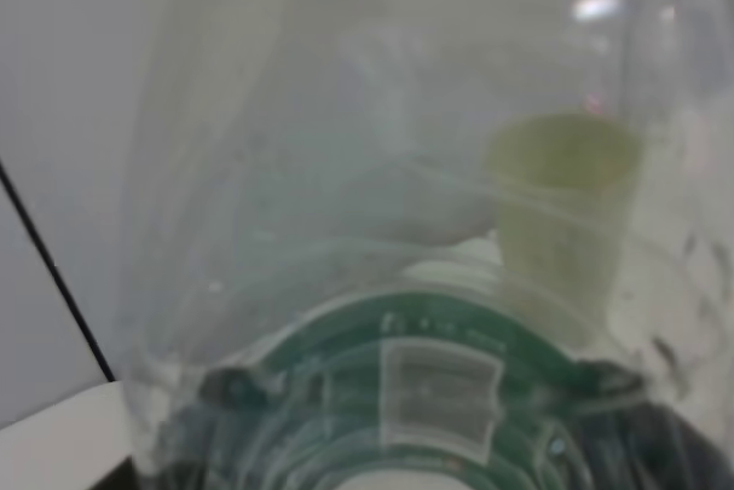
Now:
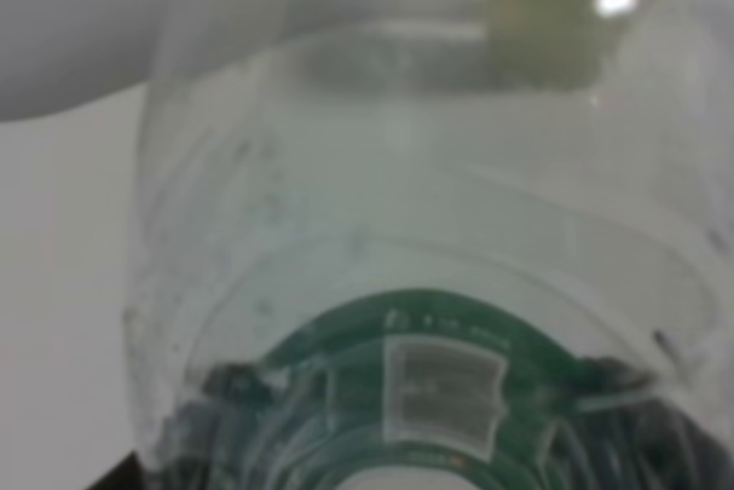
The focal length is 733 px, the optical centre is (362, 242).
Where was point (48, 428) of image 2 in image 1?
out of view
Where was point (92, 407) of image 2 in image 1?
out of view
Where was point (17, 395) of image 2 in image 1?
out of view
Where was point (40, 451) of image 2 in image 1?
out of view
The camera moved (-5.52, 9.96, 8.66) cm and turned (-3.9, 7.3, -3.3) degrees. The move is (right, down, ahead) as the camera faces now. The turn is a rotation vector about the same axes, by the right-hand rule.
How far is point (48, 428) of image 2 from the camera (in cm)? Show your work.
Match in image 1: out of view, so can't triangulate
Depth ≈ 28.9 cm
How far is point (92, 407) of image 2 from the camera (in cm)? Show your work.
Match in image 1: out of view, so can't triangulate
Depth ≈ 29.6 cm
